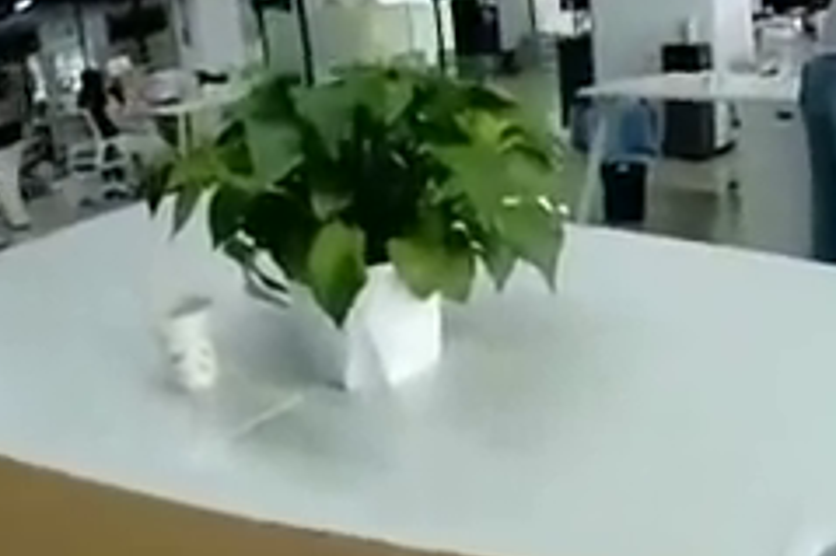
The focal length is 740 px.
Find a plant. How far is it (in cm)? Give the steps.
Position in the image: (369, 190)
Edge pixels: (341, 70), (367, 275)
Apparent size = sqrt((367 - 341)^2 + (275 - 70)^2) = 207 px
Physical size: about 17.0 cm
Distance from the camera = focal length * physical size / apparent size = 740 * 17.0 / 207 = 60.8 cm
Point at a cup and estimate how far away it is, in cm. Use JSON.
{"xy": [190, 344], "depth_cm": 72.3}
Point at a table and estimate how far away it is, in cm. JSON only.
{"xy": [736, 431], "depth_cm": 54.7}
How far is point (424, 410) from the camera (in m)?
0.653
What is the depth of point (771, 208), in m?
2.881
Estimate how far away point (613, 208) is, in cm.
403.4
